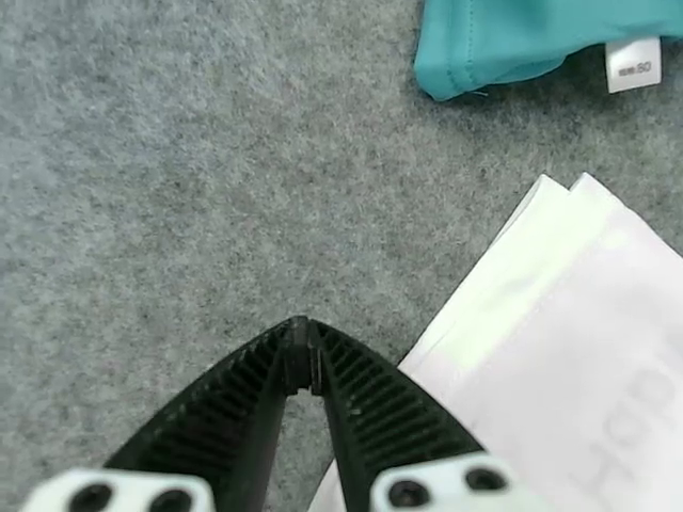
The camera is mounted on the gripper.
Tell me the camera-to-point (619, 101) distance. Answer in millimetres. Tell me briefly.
Somewhere near 178 mm.
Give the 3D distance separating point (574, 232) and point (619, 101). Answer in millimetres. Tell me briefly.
Close to 52 mm.
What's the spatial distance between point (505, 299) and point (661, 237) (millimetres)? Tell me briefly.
It's about 63 mm.
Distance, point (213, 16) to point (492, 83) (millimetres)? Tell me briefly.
Roughly 97 mm in a straight line.
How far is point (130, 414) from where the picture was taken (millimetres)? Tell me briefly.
That's 156 mm.
